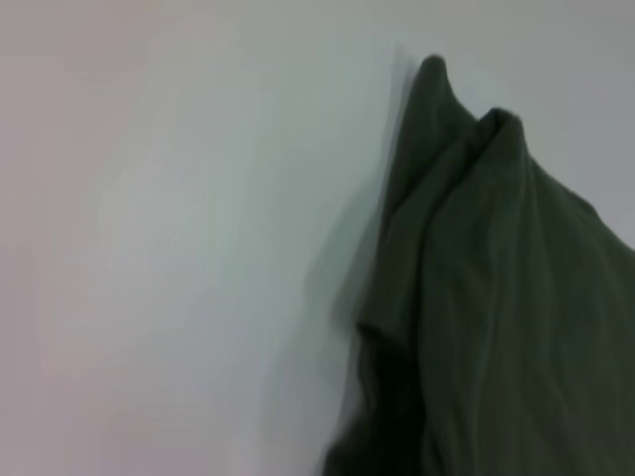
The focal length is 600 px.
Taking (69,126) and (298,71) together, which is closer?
(69,126)

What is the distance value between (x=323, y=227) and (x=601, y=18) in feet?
1.309

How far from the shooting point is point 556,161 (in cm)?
36.7

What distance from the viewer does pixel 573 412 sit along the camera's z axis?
0.276m

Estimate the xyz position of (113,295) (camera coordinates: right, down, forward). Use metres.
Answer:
(-0.057, 0.015, 0.176)

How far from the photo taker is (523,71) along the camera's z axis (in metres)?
0.383

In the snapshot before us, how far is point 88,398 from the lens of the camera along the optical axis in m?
0.162

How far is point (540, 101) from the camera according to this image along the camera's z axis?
38.3cm

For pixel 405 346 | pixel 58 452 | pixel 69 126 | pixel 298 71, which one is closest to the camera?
pixel 58 452

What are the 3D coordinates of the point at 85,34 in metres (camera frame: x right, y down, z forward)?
(-0.074, -0.069, 0.202)

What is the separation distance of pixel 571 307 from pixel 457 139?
10.3cm

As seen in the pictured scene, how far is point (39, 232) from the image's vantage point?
0.170m

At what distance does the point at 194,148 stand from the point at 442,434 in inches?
5.21

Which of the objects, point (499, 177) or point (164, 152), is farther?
point (499, 177)

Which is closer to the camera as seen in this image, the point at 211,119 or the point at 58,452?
the point at 58,452

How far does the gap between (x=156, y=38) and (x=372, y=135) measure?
0.337 ft

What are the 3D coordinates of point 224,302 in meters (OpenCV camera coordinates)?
(-0.028, 0.020, 0.197)

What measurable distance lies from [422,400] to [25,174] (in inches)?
5.91

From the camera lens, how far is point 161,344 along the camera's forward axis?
0.588 feet

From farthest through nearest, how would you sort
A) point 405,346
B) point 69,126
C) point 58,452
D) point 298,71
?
point 298,71
point 405,346
point 69,126
point 58,452

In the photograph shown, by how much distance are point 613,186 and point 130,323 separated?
343mm

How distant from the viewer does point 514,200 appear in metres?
0.259

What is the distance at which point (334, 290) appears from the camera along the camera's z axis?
227 millimetres
